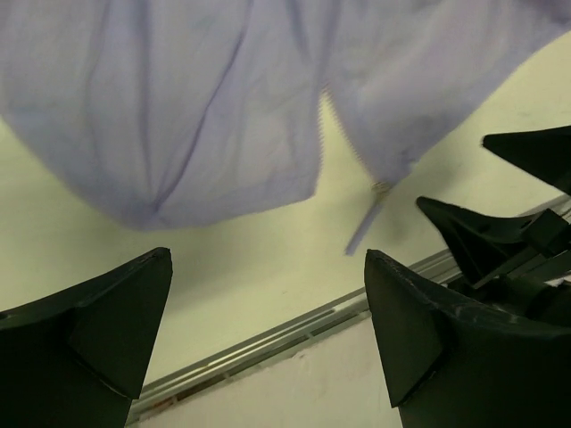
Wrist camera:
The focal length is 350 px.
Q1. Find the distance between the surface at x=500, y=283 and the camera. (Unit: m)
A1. 0.268

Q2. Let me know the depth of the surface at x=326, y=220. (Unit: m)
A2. 0.311

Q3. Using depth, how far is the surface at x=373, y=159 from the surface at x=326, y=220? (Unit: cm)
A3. 6.8

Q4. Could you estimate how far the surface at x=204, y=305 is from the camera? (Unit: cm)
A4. 28.5

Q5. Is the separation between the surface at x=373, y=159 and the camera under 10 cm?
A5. no

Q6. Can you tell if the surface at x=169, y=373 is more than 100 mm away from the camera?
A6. yes

